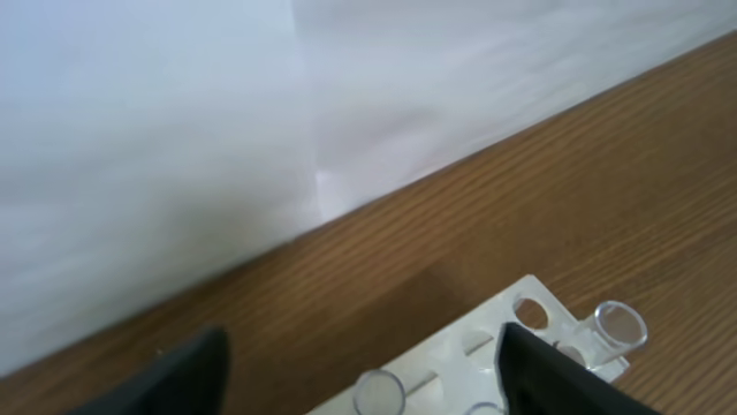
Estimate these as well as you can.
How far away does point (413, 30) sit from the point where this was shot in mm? 225
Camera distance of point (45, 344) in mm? 252
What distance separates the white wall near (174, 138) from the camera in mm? 196
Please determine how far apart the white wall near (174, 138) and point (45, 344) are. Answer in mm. 183
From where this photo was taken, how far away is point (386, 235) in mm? 311
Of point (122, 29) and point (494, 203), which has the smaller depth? point (122, 29)
